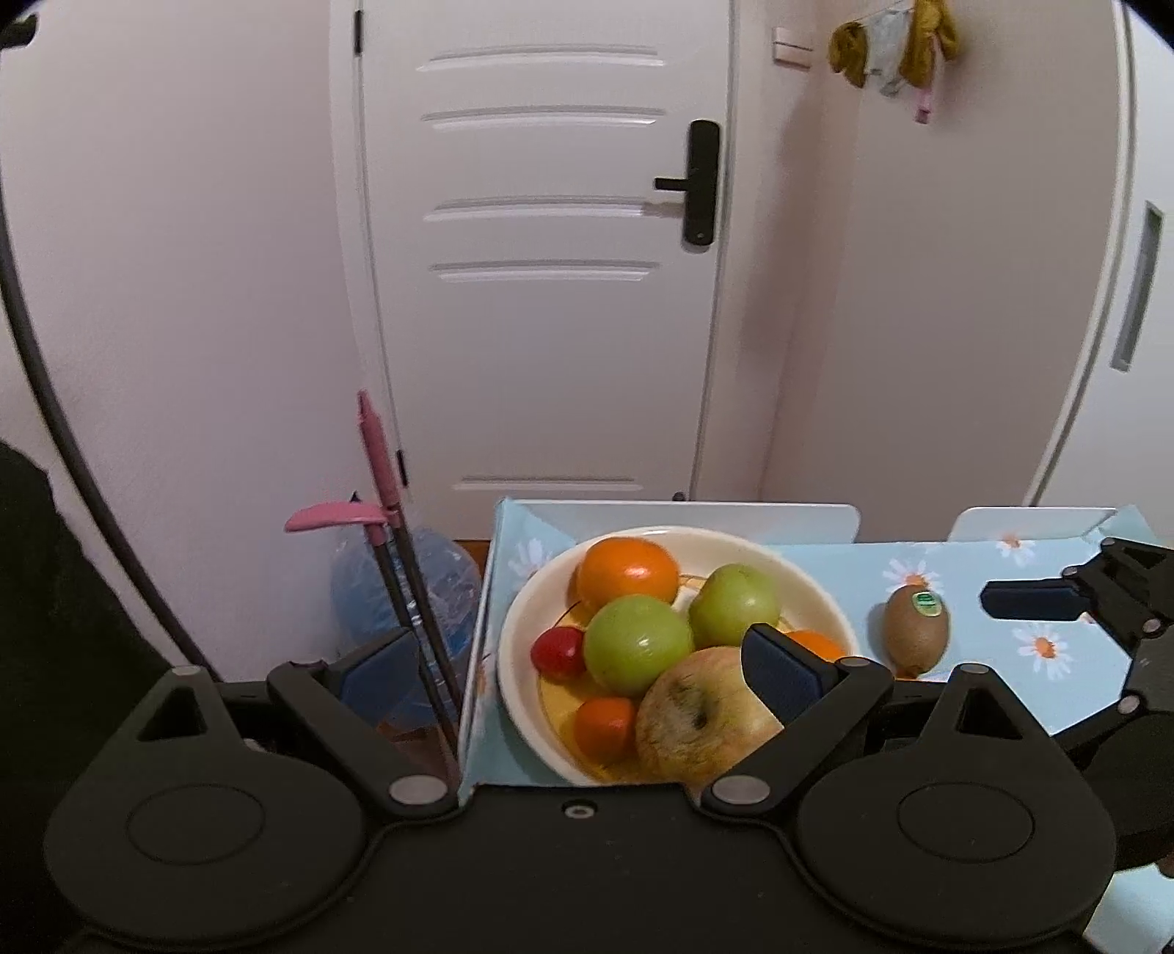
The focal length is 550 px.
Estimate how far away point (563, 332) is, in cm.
117.1
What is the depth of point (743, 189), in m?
0.961
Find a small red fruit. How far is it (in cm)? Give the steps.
Location: (556, 654)
Edges: (558, 627), (558, 681)
Apparent size = 681 − 627 = 54 px
Actual size ≈ 3.0 cm
Depth = focal length × actual size ÷ apparent size = 550 × 3.0 ÷ 54 = 30.6 cm
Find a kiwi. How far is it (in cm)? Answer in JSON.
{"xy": [915, 614], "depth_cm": 29.5}
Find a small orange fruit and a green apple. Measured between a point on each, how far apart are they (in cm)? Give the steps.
Small orange fruit: at (617, 568), depth ≈ 29.9 cm
Green apple: at (637, 637), depth ≈ 25.1 cm
Gap across the image ≈ 2.8 cm
Depth gap = 29.9 − 25.1 = 4.8 cm
Total distance = √(gap across the image² + depth gap²) = √(2.8² + 4.8²) = 5.6 cm
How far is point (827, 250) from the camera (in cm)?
93.3
